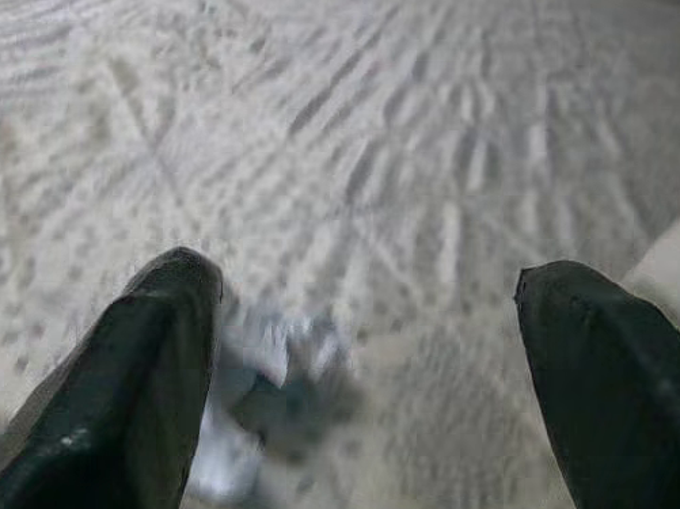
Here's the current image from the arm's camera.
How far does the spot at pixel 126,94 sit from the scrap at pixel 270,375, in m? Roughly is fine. 0.35 meters
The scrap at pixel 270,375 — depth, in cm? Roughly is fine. 19 centimeters
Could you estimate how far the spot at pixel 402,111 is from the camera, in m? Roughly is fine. 0.51 meters
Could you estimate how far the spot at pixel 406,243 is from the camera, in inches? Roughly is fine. 14 inches
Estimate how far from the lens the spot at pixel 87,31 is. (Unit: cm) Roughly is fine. 55 centimeters
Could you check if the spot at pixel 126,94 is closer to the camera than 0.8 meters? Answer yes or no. yes
